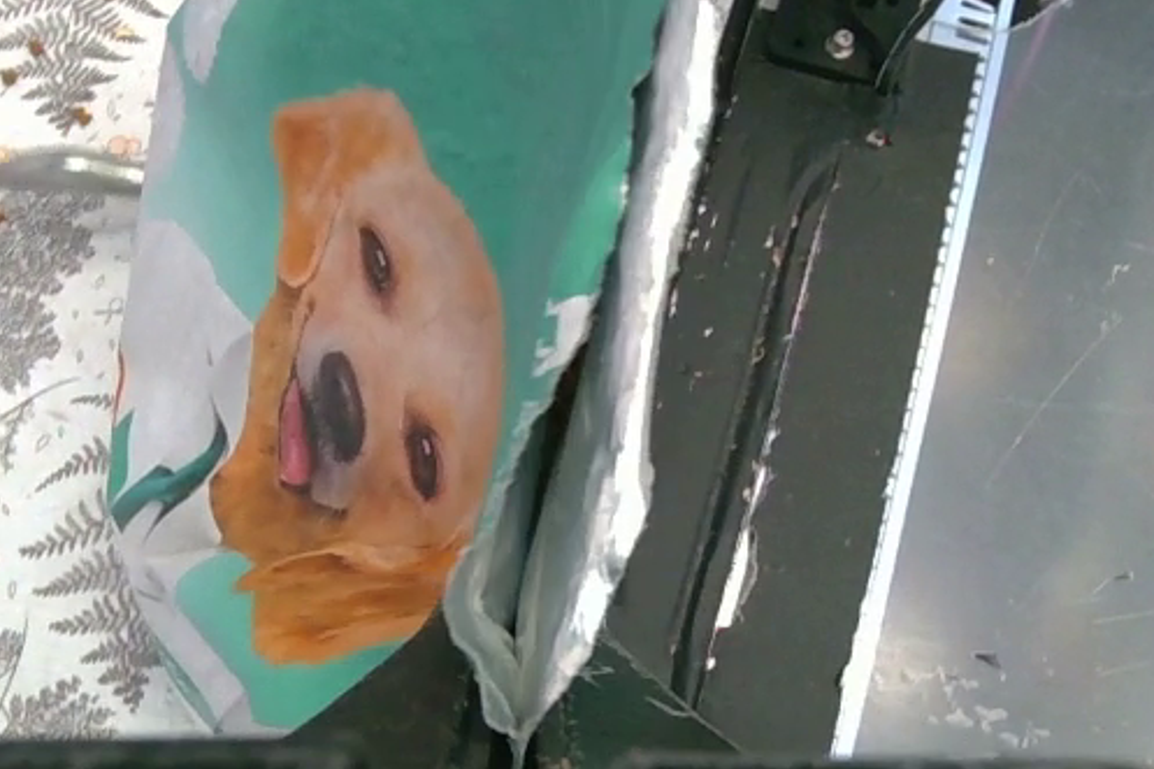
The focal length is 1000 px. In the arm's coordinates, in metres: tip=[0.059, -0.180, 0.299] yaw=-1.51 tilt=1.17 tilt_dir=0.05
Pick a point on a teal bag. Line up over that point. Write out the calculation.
Teal bag: pixel (286, 558)
Going straight down, the gripper lands at: (519, 577)
Error right in the picture ≈ -0.046 m
Error up in the picture ≈ 0.013 m
Picture right, in the arm's axes = (cos(yaw), sin(yaw)) = (cos(-1.51), sin(-1.51)) = (0.061, -0.998)
Picture up, in the arm's axes = (-sin(yaw), cos(yaw)) = (0.998, 0.061)
Move = error right × picture right + error up × picture up = -0.046 × (0.061, -0.998) + 0.013 × (0.998, 0.061) = (0.010, 0.047) m
New position = tip + move = (0.059, -0.180) + (0.010, 0.047) = (0.069, -0.133) m
Length of the move = √(0.010² + 0.047²) = 0.048 m
Already lined up (within 0.02 m)? 0.048 ≥ 0.02, so no
